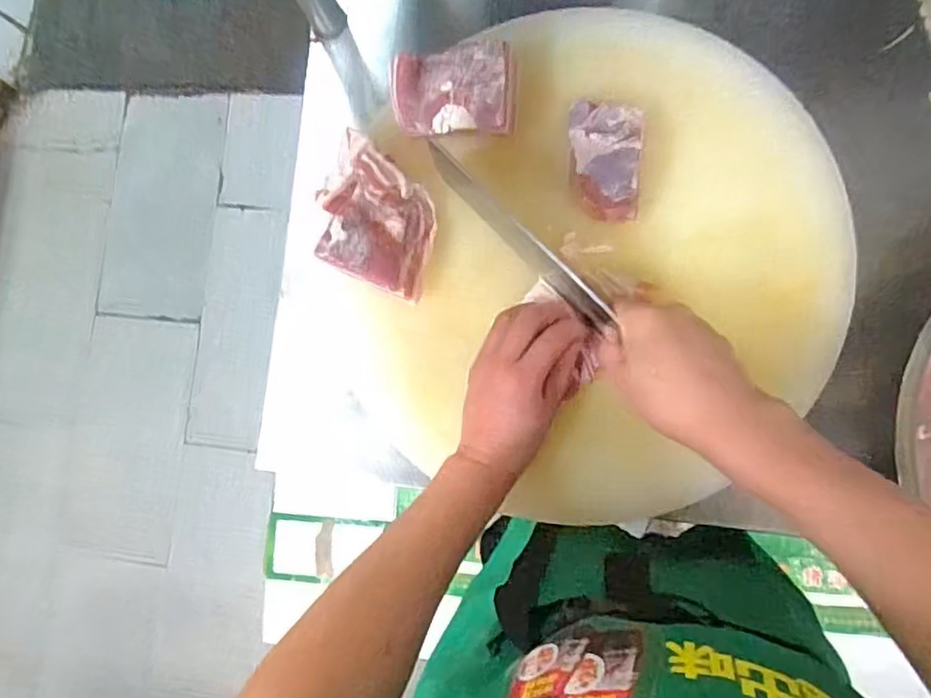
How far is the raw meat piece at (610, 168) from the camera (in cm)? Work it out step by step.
Endpoints: (606, 101), (606, 222)
True size ~ 10.4 cm
Size in the image = 222 - 101 = 121 px
Focal length ~ 620 px
Distance = focal length * true size / size in the image = 620 * 10.4 / 121 = 53.3 cm
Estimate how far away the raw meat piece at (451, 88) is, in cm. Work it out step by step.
Endpoints: (390, 86), (513, 86)
True size ~ 10.6 cm
Size in the image = 513 - 390 = 123 px
Distance = focal length * true size / size in the image = 620 * 10.6 / 123 = 53.4 cm
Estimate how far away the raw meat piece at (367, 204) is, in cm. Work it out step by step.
Endpoints: (317, 192), (432, 245)
True size ~ 11.1 cm
Size in the image = sqrt((432 - 317)**2 + (245 - 192)**2) = 127 px
Distance = focal length * true size / size in the image = 620 * 11.1 / 127 = 54.2 cm
